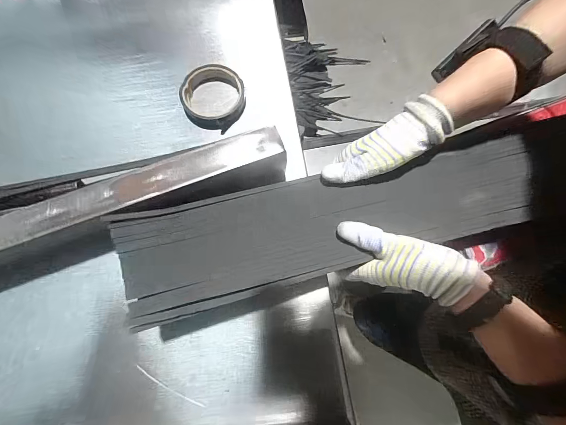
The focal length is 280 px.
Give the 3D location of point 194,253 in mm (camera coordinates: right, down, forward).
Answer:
(-96, 45, 305)

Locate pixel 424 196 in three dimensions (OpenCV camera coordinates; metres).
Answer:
(0.166, -0.019, 0.330)

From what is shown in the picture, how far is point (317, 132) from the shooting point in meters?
1.295

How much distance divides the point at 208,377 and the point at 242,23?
1.682 feet

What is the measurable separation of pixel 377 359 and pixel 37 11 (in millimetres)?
1374

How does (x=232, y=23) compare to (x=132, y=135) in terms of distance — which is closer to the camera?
(x=132, y=135)

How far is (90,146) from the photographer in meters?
0.400

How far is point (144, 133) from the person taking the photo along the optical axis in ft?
1.339

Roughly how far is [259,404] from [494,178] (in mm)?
388

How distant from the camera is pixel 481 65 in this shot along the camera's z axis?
26.7 centimetres

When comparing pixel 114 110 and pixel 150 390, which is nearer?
pixel 150 390

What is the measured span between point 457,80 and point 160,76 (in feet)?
1.301

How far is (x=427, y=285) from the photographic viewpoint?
275 millimetres

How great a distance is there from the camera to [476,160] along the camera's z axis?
0.341 metres

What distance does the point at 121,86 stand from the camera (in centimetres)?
42.3

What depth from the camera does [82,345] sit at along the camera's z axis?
343 millimetres

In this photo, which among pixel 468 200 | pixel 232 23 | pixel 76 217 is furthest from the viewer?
pixel 232 23

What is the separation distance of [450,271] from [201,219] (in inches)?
10.14

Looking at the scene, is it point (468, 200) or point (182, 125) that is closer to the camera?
point (468, 200)

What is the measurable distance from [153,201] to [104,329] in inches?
7.08

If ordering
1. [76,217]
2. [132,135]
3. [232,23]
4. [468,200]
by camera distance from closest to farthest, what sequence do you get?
[76,217] → [468,200] → [132,135] → [232,23]

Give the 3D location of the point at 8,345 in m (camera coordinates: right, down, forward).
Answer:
(-0.341, 0.165, 0.348)

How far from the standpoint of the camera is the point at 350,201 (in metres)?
0.325
